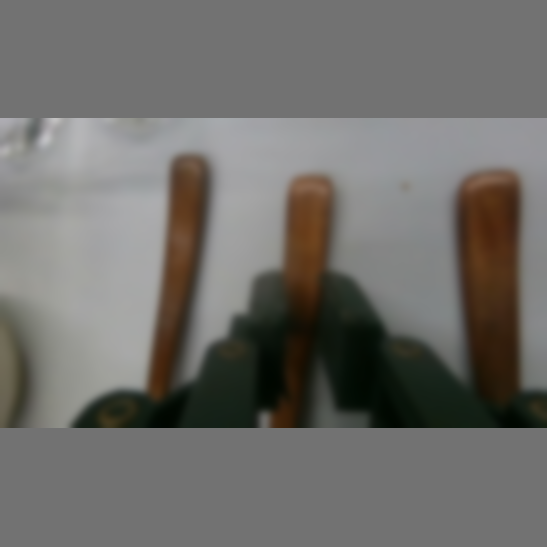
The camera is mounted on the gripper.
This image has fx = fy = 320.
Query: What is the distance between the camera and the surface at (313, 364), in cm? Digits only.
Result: 11.3
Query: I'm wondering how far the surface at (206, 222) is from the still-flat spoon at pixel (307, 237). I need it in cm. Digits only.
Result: 4.3
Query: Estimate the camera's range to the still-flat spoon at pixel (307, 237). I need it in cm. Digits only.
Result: 11.3
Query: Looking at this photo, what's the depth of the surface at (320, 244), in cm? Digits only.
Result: 11.2
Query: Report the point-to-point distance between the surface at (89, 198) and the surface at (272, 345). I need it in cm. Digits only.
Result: 12.8
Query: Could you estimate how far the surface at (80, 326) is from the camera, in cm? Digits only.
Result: 14.8
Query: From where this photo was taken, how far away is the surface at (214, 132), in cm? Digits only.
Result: 13.3
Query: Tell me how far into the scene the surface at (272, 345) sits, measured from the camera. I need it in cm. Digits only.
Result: 7.2
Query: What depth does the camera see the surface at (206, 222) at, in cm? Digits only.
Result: 13.1
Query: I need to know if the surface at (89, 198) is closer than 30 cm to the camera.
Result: yes
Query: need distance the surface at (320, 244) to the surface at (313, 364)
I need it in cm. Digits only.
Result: 4.2
